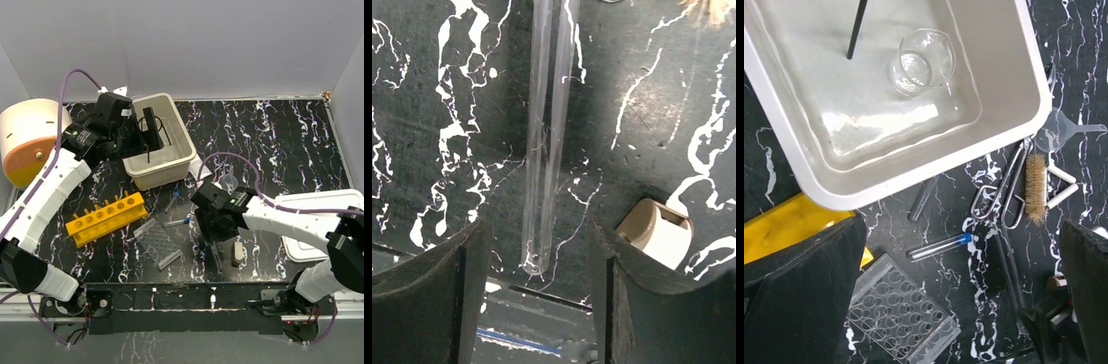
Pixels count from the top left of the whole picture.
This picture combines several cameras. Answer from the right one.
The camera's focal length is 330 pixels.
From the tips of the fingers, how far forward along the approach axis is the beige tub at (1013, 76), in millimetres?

186 millimetres

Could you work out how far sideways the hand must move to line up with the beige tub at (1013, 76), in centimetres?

right: 5 centimetres

